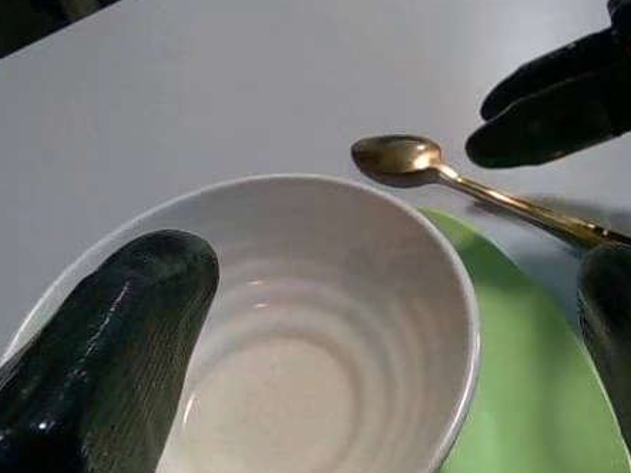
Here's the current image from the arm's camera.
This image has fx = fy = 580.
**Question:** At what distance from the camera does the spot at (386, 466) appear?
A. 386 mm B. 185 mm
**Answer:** B

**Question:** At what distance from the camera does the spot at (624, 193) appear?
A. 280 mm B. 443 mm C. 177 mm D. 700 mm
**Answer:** A

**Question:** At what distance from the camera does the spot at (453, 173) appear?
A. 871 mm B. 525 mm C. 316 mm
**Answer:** C

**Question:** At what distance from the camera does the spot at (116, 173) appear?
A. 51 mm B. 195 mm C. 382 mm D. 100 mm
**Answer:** C

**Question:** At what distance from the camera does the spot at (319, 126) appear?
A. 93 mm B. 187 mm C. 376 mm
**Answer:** C

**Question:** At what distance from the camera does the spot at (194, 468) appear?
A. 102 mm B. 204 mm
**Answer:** B

